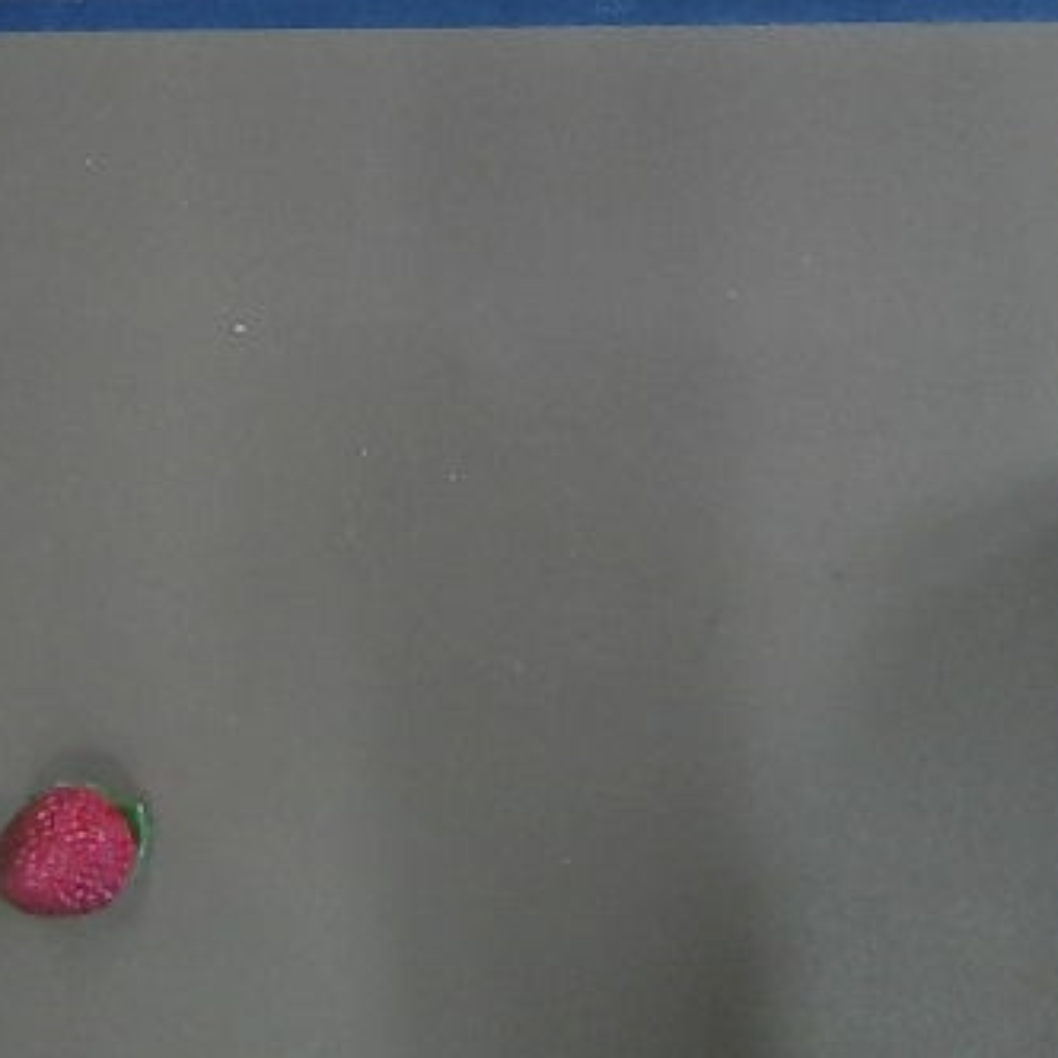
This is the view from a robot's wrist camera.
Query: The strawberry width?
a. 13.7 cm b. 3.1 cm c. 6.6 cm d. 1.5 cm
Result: b. 3.1 cm
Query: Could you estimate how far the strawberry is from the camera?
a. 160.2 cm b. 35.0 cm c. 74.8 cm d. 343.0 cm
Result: b. 35.0 cm
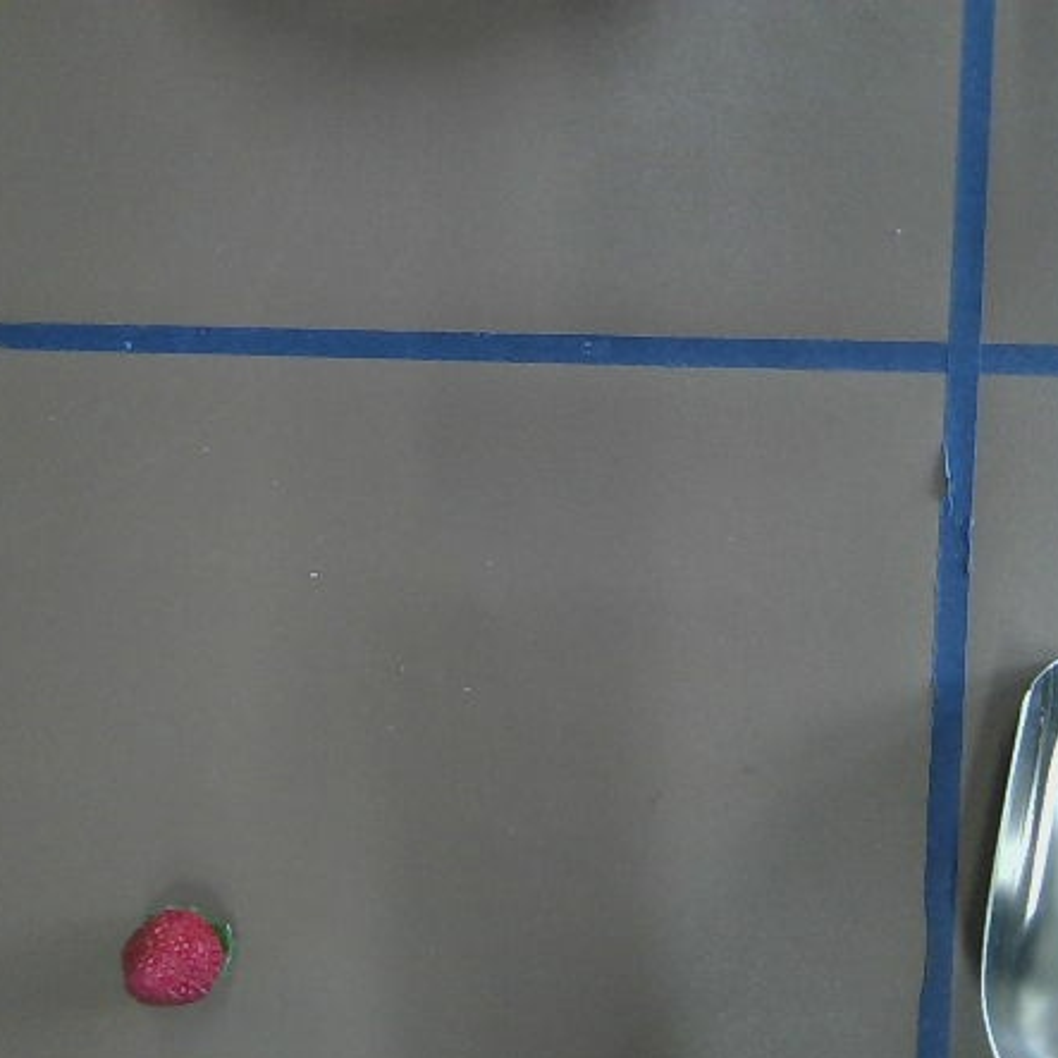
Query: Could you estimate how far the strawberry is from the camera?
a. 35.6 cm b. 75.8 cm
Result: a. 35.6 cm
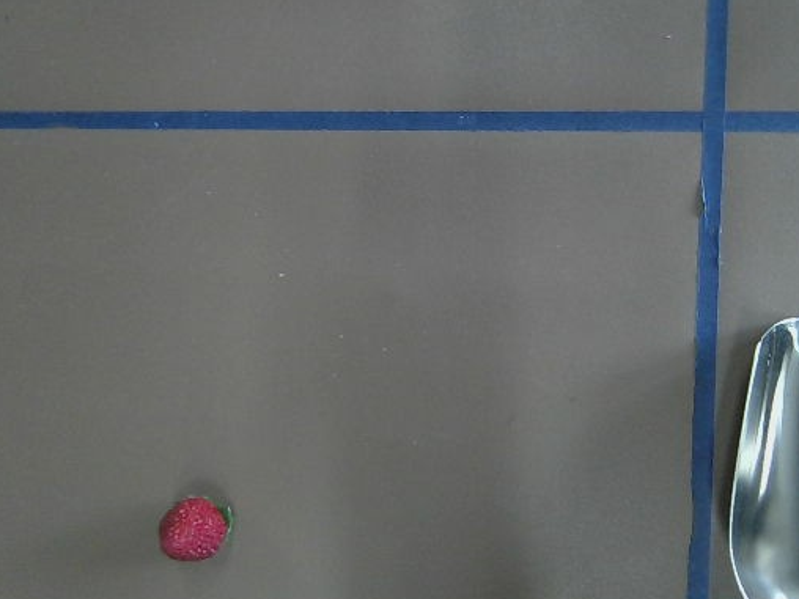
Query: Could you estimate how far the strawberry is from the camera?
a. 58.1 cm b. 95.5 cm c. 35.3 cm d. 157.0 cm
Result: c. 35.3 cm
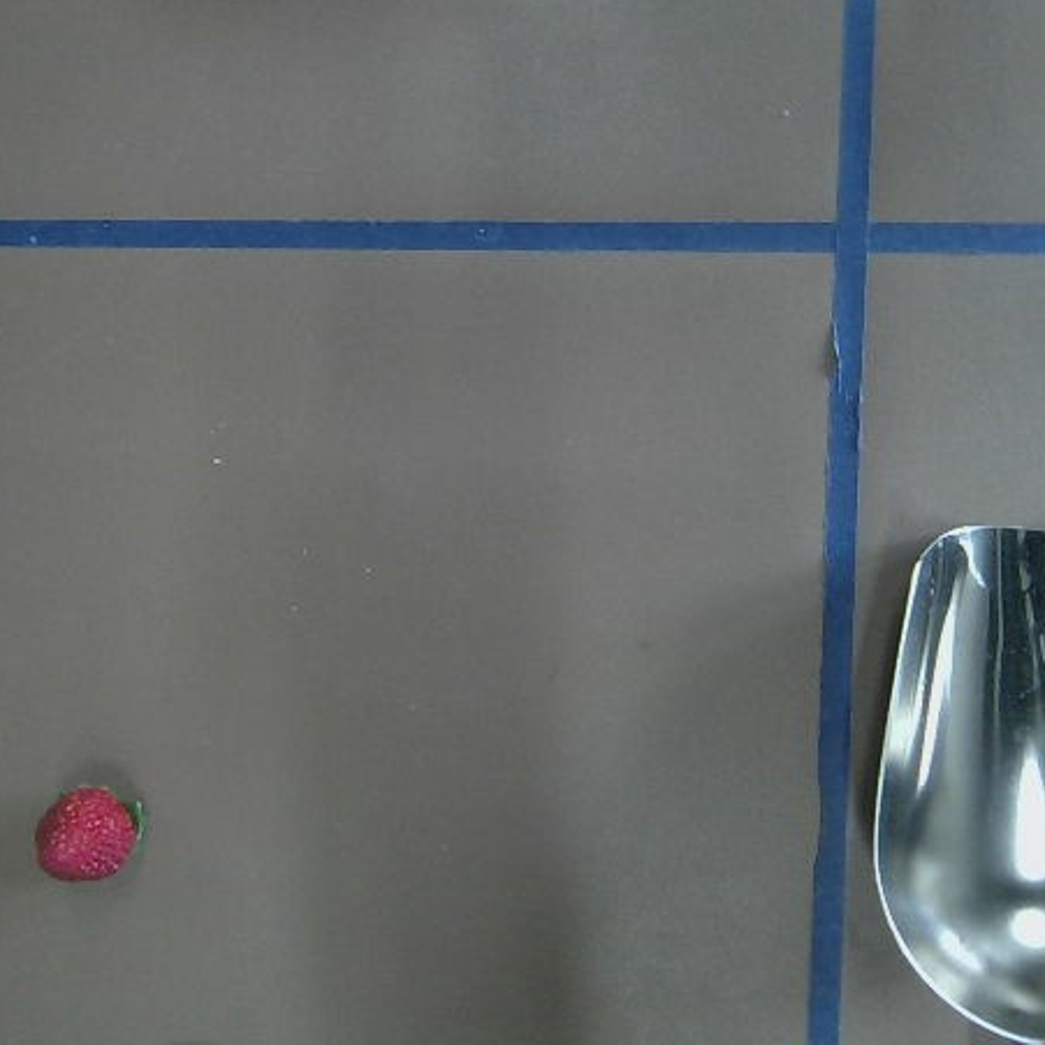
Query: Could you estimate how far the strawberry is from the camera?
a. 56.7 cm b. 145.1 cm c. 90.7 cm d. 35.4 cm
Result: d. 35.4 cm
